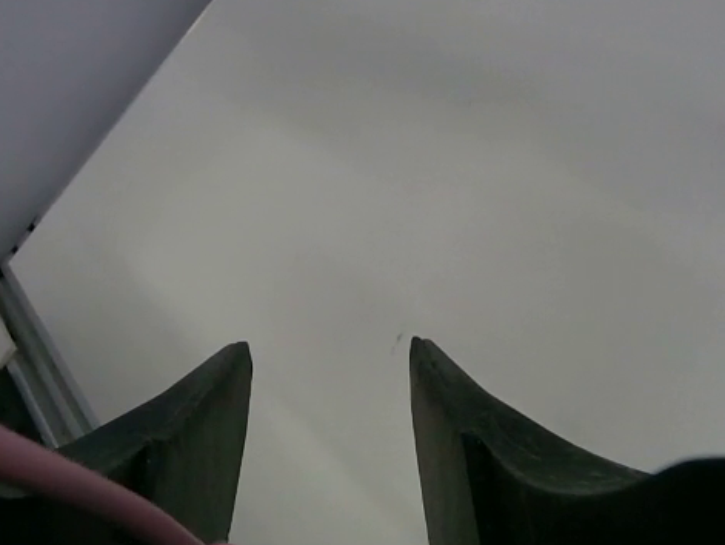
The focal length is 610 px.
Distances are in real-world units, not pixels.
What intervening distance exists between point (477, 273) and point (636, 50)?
160 mm

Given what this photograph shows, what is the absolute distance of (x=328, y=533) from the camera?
32.3 centimetres

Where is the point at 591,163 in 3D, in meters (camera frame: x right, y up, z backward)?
(0.126, 0.060, -0.337)

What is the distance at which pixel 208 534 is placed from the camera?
104mm

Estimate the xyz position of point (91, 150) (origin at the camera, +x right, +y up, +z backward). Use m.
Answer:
(-0.306, 0.138, -0.678)

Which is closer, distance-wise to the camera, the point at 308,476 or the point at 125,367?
the point at 308,476

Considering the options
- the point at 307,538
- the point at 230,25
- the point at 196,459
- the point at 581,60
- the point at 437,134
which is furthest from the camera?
the point at 230,25

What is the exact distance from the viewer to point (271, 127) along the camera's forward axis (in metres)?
0.493

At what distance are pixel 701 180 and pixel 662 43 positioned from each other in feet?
0.310

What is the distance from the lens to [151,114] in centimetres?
59.7

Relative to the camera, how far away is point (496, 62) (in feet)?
1.320

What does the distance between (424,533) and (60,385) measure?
33.9cm

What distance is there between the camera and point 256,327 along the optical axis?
41.1cm

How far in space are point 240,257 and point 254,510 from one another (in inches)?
7.05

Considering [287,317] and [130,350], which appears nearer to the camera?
[287,317]

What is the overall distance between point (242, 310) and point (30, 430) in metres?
0.216

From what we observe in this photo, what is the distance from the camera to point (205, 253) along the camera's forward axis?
1.538 feet

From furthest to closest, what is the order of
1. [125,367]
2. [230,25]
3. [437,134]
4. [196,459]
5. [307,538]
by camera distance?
1. [230,25]
2. [125,367]
3. [437,134]
4. [307,538]
5. [196,459]

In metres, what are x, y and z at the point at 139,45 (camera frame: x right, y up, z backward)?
(-0.247, 0.251, -0.665)

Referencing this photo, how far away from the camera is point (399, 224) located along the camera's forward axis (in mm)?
387

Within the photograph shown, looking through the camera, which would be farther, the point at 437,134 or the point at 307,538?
the point at 437,134

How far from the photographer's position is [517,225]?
0.344 meters

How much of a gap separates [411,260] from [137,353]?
23.1cm
